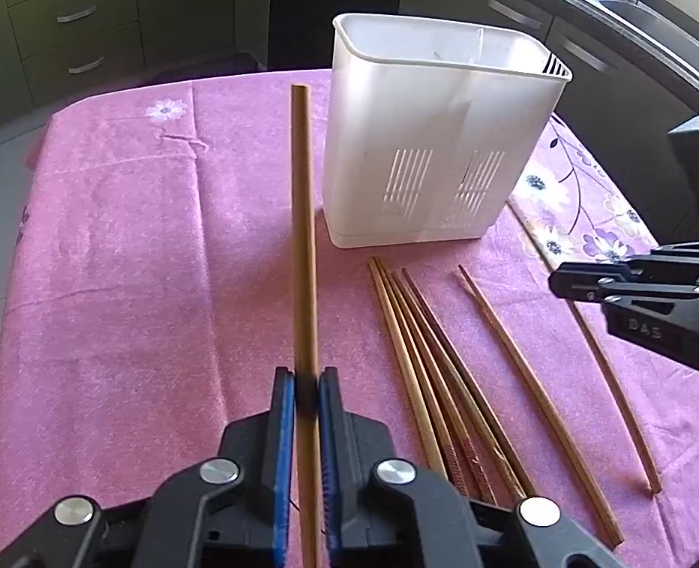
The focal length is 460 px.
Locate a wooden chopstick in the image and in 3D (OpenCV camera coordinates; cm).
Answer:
(302,229), at (-1.4, -1.6, 13.5)

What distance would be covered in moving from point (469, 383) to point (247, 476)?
9.02 inches

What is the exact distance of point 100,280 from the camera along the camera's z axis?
11.50 inches

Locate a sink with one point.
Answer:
(670,32)

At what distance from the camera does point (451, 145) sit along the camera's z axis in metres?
0.27

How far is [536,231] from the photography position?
1.260ft

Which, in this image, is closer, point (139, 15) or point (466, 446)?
point (466, 446)

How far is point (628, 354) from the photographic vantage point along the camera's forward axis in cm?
32.2

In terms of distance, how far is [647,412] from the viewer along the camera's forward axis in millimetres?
293

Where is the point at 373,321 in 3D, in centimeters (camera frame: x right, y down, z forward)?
(1.6, 2.5, 30.8)

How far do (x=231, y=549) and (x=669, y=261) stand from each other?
28.0cm

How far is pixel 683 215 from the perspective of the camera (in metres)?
0.67

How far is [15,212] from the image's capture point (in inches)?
46.29

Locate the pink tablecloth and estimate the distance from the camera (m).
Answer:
(128, 259), 0.307 m

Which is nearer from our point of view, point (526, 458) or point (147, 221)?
point (526, 458)

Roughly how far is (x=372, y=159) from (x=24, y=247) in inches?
10.76

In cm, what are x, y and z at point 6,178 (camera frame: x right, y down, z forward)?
(-118.2, -36.2, 124.8)

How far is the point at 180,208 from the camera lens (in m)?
0.34

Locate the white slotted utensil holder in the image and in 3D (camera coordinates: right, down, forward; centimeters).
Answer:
[439, 154], at (5.7, -7.9, 27.4)

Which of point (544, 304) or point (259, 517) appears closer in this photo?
point (259, 517)

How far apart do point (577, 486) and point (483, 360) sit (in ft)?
0.36
